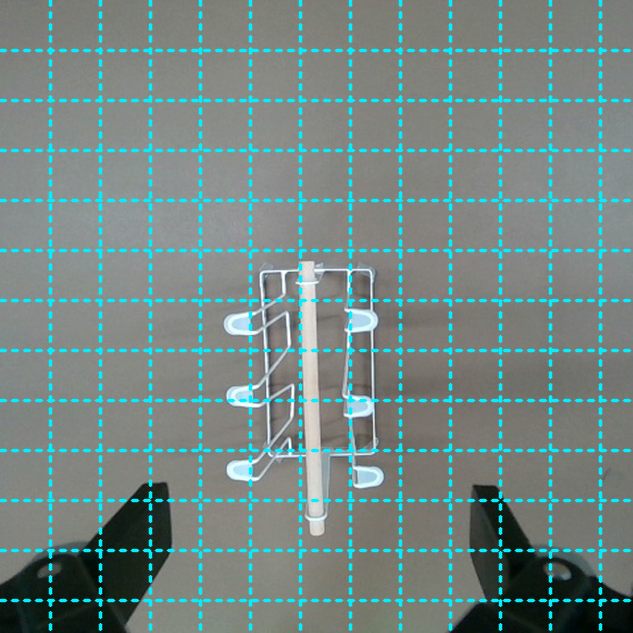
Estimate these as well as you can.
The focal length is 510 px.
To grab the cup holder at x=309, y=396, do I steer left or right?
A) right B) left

B) left

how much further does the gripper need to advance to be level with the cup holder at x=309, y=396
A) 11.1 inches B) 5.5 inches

A) 11.1 inches

